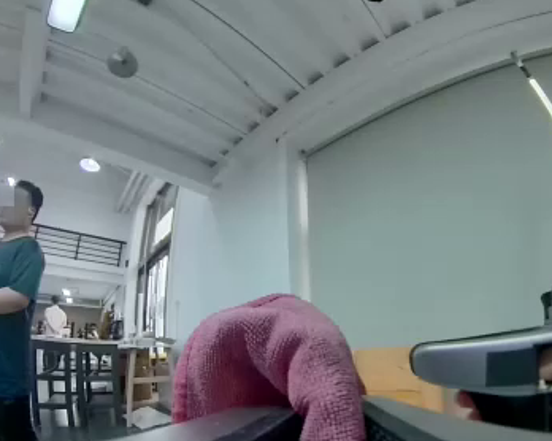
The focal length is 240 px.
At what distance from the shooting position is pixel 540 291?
0.632 m

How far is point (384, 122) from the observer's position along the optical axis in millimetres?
1634

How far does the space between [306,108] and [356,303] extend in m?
1.460

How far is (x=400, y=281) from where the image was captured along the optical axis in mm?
1136

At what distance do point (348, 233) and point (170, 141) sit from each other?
197.2cm

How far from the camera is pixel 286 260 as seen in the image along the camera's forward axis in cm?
159.9

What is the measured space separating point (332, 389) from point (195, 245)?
112.90 inches

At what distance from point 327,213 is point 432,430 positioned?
5.508 ft

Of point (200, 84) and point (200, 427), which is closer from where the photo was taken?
point (200, 427)

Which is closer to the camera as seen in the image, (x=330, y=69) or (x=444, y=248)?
(x=444, y=248)

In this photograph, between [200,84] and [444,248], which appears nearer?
[444,248]

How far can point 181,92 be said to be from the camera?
1.917 m

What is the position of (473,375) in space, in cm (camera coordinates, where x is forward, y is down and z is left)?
(8.0, 7.6, -10.1)

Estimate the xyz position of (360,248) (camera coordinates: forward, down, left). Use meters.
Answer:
(1.394, 0.159, -0.514)

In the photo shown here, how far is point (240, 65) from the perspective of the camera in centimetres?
173.2

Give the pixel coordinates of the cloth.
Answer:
(286,375)

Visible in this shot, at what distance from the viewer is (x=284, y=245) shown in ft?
5.427

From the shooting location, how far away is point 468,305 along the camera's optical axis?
84.1 centimetres
